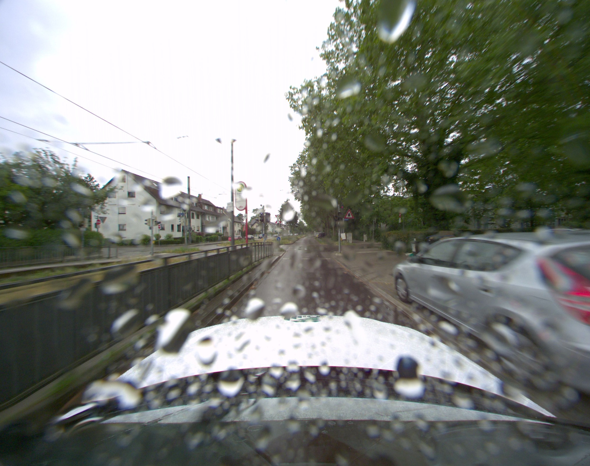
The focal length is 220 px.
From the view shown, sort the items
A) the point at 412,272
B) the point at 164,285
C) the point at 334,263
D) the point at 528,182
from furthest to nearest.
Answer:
the point at 528,182 → the point at 334,263 → the point at 412,272 → the point at 164,285

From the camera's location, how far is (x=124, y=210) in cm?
3676

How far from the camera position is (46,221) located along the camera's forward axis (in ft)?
60.8

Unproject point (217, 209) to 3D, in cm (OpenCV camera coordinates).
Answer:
(-2329, -631, 6288)

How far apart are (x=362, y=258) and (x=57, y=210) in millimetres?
23940

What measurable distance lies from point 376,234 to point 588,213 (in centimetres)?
2634

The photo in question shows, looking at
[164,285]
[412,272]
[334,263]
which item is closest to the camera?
[164,285]

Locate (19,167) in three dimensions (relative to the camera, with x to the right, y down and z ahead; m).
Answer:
(-19.61, -4.47, 15.50)

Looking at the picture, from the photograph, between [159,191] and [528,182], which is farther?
[159,191]

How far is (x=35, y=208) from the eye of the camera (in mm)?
17210

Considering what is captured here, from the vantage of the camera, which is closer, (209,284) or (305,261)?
(209,284)

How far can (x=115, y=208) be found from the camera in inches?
1445

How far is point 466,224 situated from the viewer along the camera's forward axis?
3664 cm

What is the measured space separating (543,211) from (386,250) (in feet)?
88.1

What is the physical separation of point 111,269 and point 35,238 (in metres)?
11.5

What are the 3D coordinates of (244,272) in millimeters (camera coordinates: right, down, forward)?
(-1819, 1337, 7359)

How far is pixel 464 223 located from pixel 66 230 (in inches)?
1982

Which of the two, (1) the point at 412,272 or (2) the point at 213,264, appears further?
(2) the point at 213,264

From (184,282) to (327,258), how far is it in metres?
10.2

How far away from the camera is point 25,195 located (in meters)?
14.9

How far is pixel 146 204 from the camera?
120ft

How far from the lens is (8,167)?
16597mm

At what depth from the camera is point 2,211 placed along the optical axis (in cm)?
1388
